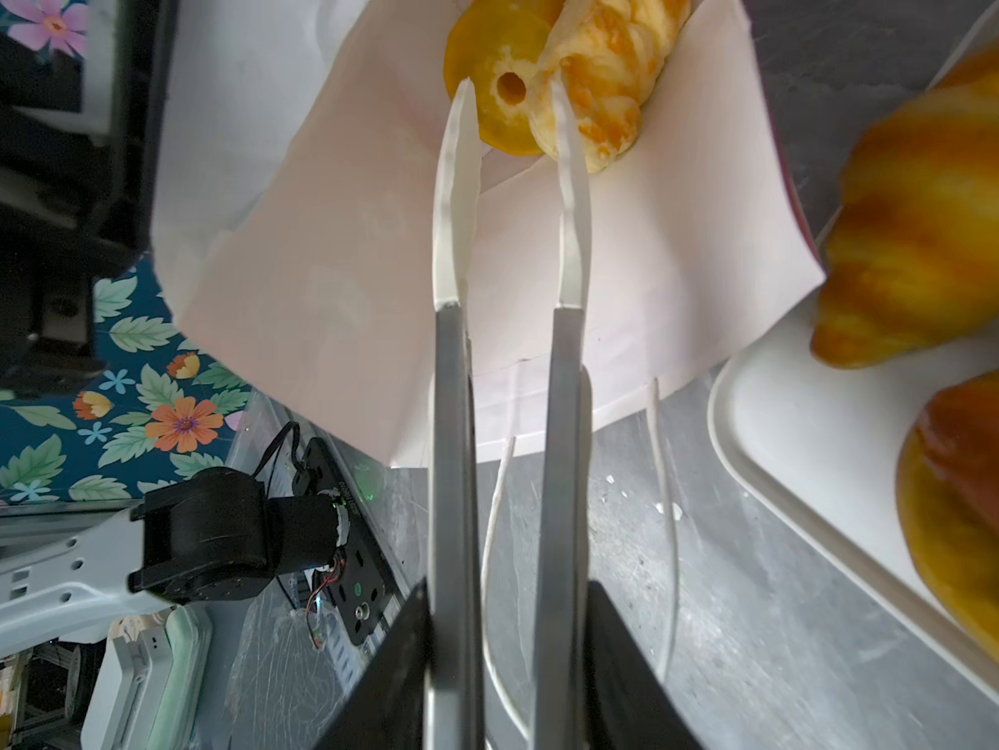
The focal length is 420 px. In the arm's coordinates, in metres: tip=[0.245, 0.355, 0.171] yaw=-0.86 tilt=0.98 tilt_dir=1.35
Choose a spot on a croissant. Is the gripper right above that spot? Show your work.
Croissant: at (954, 238)
Going straight down, the gripper lands at: (713, 538)
Offset right in the image ~ 0.099 m
Offset up in the image ~ 0.093 m
Image right, in the arm's axes = (cos(yaw), sin(yaw)) = (cos(-0.86), sin(-0.86)) = (0.652, -0.758)
Image up, in the arm's axes = (-sin(yaw), cos(yaw)) = (0.758, 0.652)
Move = offset right * image right + offset up * image up = 0.099 * (0.652, -0.758) + 0.093 * (0.758, 0.652) = (0.135, -0.014) m
Goal = tip + move = (0.245, 0.355) + (0.135, -0.014) = (0.380, 0.341) m
Distance to move = sqrt(0.135**2 + (-0.014)**2) = 0.136 m
Lined up (within 0.02 m)? 0.136 >= 0.02, so no
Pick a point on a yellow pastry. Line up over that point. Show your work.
Yellow pastry: at (612, 40)
Going straight down, the gripper lands at: (713, 538)
Offset right in the image ~ 0.016 m, ignoring height (the point only appears left of the landing spot because of the viewpoint)
Offset up in the image ~ 0.186 m
Image right, in the arm's axes = (cos(yaw), sin(yaw)) = (cos(-0.86), sin(-0.86)) = (0.652, -0.758)
Image up, in the arm's axes = (-sin(yaw), cos(yaw)) = (0.758, 0.652)
Move = offset right * image right + offset up * image up = 0.016 * (0.652, -0.758) + 0.186 * (0.758, 0.652) = (0.151, 0.109) m
Goal = tip + move = (0.245, 0.355) + (0.151, 0.109) = (0.396, 0.464) m
Distance to move = sqrt(0.151**2 + 0.109**2) = 0.186 m
Lined up already (within 0.02 m)? 0.186 >= 0.02, so no
